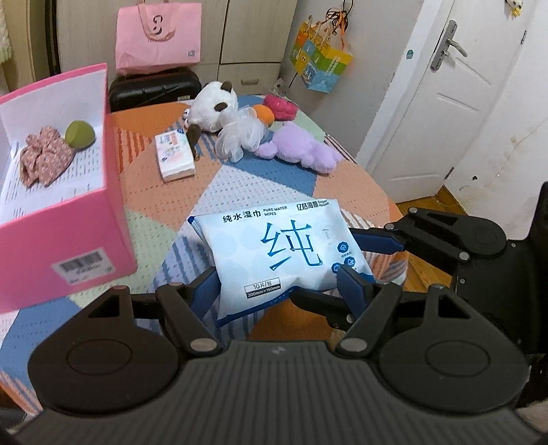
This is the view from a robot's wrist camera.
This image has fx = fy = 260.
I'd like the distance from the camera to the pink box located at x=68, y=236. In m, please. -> 0.128 metres
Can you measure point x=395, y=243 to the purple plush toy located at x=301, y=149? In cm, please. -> 20.6 centimetres
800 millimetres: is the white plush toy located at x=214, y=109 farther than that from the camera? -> No
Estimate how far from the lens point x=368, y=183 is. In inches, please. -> 14.7 inches
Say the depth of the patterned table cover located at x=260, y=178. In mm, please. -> 325 millimetres
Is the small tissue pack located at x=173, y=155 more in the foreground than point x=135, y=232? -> No
